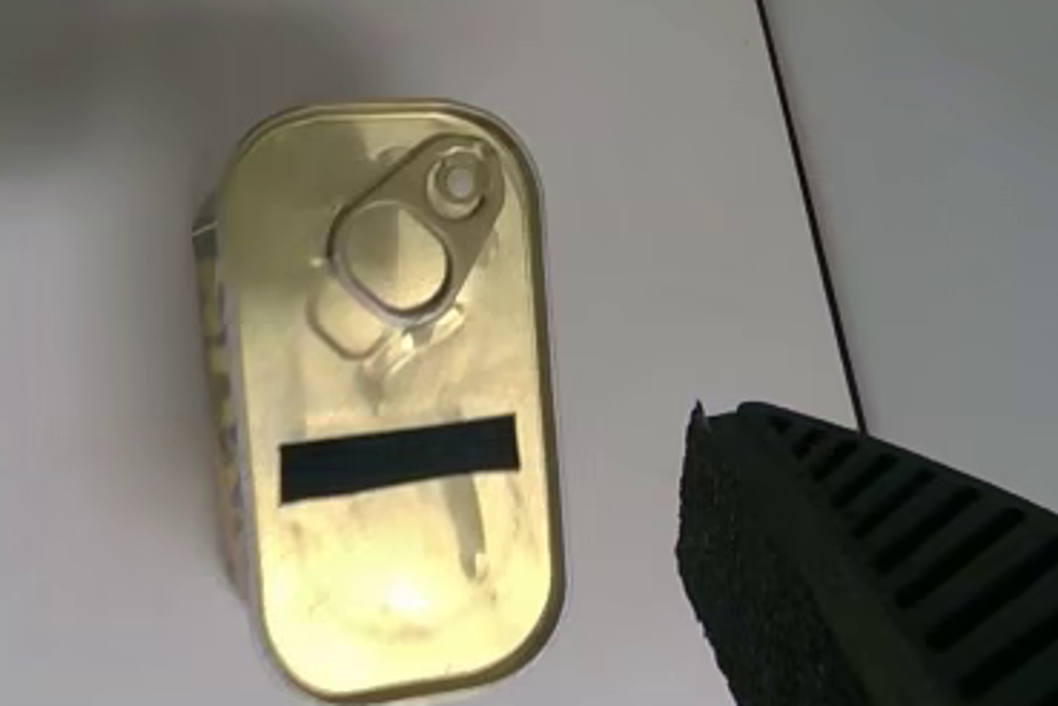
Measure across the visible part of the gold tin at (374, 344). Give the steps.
Physical span ≈ 8.7 cm
Edge pixels: (358, 104), (400, 702)
Span in pixels = √((400 - 358)² + (702 - 104)²) = 599 px
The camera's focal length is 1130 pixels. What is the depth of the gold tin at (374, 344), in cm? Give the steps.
Distance from the camera = focal length × physical span / span in pixels = 1130 × 8.7 / 599 = 16.4 cm
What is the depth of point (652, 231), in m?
0.245
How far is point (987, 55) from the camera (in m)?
0.208
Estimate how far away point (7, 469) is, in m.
0.213
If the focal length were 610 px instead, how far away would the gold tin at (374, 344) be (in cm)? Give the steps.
Distance from the camera = focal length × physical span / span in pixels = 610 × 8.7 / 599 = 8.9 cm
